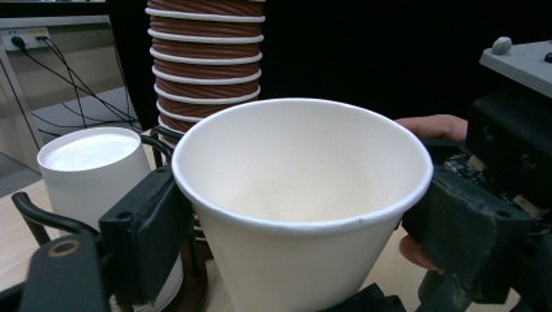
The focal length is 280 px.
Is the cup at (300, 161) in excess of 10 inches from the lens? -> No
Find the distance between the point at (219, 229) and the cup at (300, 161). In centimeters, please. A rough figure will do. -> The distance is about 7 centimeters.
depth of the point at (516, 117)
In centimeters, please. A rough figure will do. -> The depth is 11 centimeters.
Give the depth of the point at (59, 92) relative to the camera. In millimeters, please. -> Roughly 1369 millimeters.
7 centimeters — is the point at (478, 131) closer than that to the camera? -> No
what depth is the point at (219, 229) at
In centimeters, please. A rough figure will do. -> About 7 centimeters.
